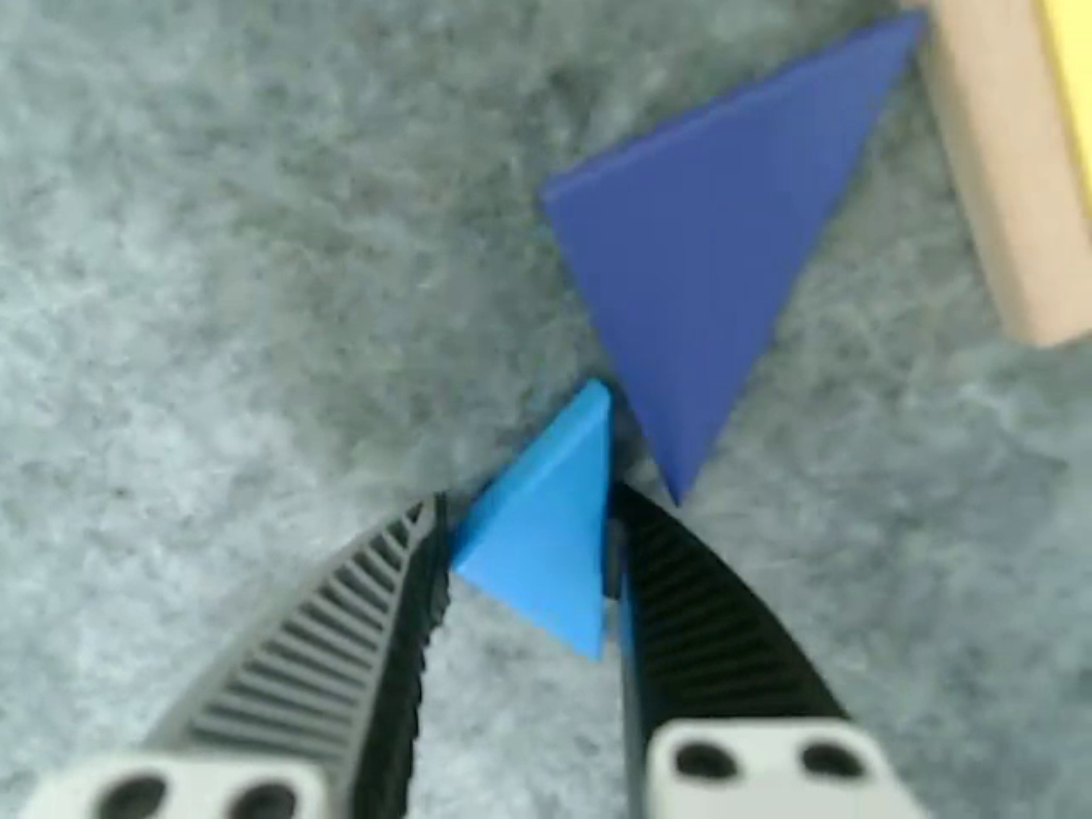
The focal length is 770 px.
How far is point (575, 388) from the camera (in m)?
0.113
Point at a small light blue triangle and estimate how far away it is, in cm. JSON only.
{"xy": [546, 531], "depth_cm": 11.4}
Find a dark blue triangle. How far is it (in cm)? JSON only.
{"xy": [717, 256], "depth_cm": 9.9}
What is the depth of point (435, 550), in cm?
11.4
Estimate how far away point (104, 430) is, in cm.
11.9
